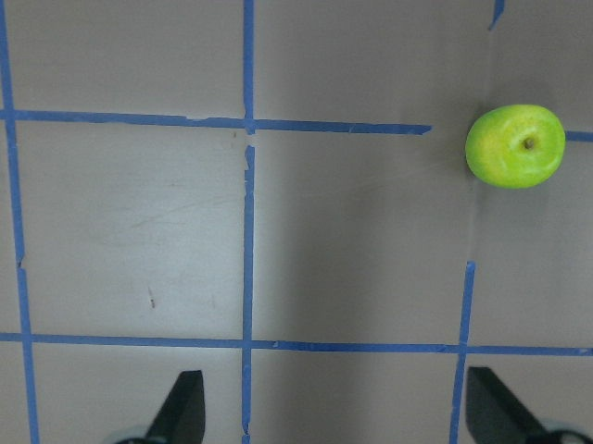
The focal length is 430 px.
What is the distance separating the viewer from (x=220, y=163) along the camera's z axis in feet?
1.441

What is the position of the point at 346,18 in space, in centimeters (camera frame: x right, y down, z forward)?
(4.5, -19.9, 41.8)

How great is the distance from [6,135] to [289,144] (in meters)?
0.285

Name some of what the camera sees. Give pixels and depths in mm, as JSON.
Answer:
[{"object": "apple", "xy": [516, 146], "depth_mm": 383}]

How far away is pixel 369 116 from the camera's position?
0.435m

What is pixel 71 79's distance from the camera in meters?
0.422

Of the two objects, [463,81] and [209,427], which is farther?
[209,427]

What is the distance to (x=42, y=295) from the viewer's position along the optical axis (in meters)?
0.458

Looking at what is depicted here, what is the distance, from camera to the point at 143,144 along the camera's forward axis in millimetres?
434

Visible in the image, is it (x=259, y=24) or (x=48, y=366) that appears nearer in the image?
(x=259, y=24)

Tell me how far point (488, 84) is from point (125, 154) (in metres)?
0.375

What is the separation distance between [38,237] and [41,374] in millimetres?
156

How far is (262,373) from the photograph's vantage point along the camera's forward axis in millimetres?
479

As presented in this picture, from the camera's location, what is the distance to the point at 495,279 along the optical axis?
1.536 feet

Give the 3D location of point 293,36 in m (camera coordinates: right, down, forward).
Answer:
(-0.007, -0.182, 0.420)

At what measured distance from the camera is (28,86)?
16.61 inches

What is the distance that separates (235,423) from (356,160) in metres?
0.325
